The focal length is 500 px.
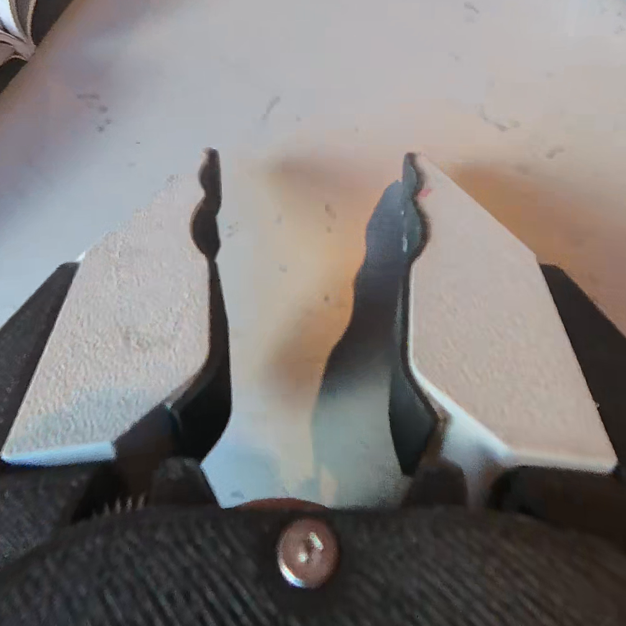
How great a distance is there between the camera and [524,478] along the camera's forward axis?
0.218 ft

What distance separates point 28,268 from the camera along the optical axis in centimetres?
15.7

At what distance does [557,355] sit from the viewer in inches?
3.06

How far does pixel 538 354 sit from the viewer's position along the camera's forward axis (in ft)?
0.256

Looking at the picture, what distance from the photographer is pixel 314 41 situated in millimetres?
165

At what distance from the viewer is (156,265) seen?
91 millimetres

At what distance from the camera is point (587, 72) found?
0.541ft

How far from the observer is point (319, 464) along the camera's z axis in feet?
0.502

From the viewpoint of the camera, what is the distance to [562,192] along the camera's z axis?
0.161 metres
